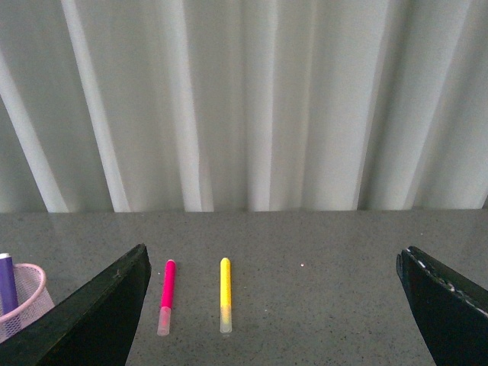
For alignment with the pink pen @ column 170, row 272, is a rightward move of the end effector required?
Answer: no
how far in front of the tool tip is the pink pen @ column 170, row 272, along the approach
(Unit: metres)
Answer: 0.269 metres
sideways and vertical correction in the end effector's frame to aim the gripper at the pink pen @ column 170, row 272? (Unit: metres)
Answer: 0.125 metres to the left, 0.286 metres down
